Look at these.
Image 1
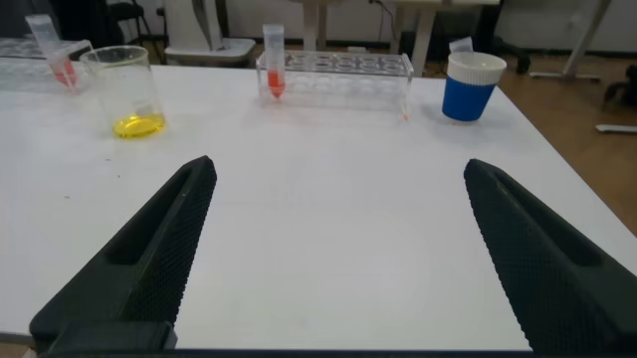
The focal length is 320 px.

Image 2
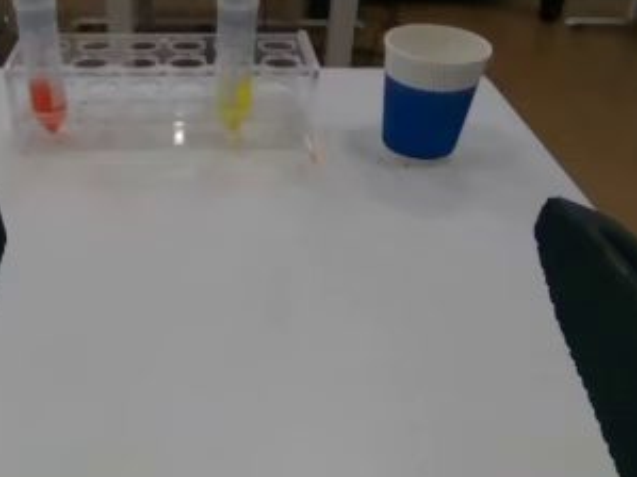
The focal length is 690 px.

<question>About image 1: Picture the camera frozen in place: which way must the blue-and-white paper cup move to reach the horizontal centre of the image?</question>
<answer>left</answer>
